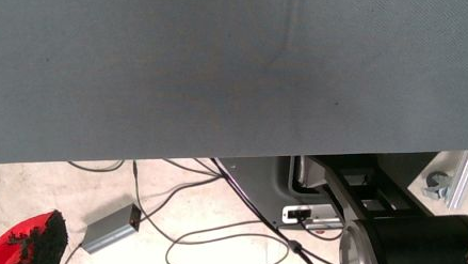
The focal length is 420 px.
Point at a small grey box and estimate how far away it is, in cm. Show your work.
Location: (110, 229)
Opposite edges: (81, 244), (140, 214)
Span in the image = sqrt((140 - 81)**2 + (244 - 214)**2) = 66 px
True span ~ 22.1 cm
Distance = focal length * true span / span in the image = 420 * 22.1 / 66 = 140.6 cm
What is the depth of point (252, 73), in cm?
22.6
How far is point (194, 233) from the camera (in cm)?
141.4
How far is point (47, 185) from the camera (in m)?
1.324
